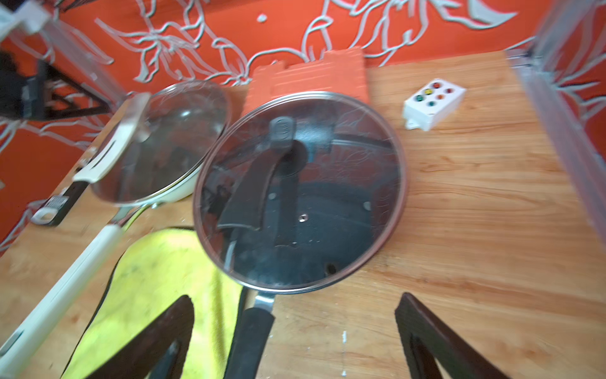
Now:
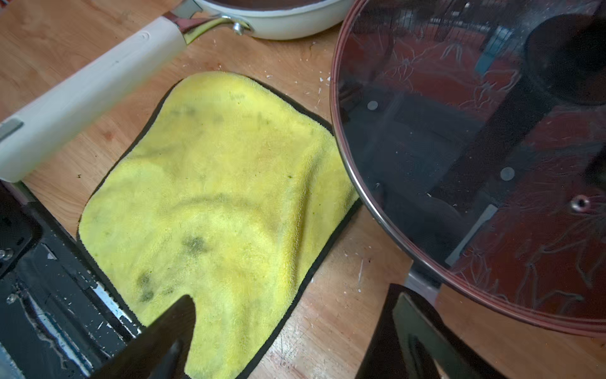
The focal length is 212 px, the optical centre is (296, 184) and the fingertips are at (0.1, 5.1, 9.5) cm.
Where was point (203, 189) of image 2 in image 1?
[149, 320]
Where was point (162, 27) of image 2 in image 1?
[106, 231]
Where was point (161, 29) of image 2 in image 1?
[106, 233]
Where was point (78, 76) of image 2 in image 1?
[53, 288]
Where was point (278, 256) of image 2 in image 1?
[205, 341]
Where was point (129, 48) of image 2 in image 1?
[86, 254]
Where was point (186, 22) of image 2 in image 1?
[123, 220]
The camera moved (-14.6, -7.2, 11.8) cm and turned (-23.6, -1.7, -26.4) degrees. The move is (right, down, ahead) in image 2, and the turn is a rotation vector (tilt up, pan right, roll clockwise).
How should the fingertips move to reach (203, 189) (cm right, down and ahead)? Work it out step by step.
In image 1: (149, 320)
Lens distortion: small
With the camera's turn undone = (149, 320) rotated by (23.6, 1.7, 26.4) degrees = (150, 154)
Disparity in x = 150 - 203 = -53 px
Pixels from centre = 150 - 296 = -146 px
Depth = (focal length * move right - pixels from centre * move ahead) / disparity = (212 * (-14.6) - (-146) * 11.8) / (-53) = (-3095.2 - (-1722.8)) / (-53) = -1372.4 / (-53) = 25.9 cm
Right of the camera = (x - centre x) * depth / focal length = (203 - 296) * 25.9 / 212 = -11.4 cm
Down from the camera = (y - centre y) * depth / focal length = (189 - 184) * 25.9 / 212 = 0.6 cm
Offset = (right, down, depth) - fingertips = (-11.4, 0.6, 25.9) - (0.1, 5.1, 9.5) = (-11.5, -4.5, 16.4) cm
Between the fingers? no
